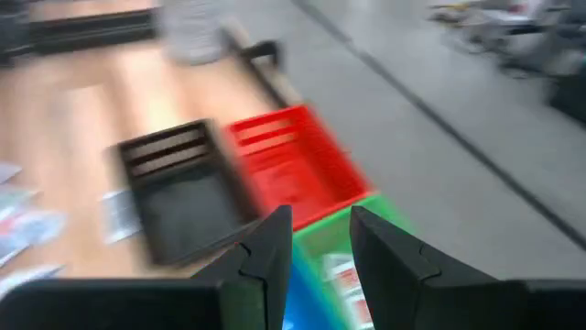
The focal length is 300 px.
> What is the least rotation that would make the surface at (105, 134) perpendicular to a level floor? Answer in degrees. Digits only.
90
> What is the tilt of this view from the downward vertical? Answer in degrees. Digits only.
38
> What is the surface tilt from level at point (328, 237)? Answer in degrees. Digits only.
77
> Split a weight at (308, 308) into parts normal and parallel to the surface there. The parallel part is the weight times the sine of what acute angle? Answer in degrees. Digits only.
78
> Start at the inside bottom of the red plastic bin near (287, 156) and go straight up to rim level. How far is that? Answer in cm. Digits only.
5.6
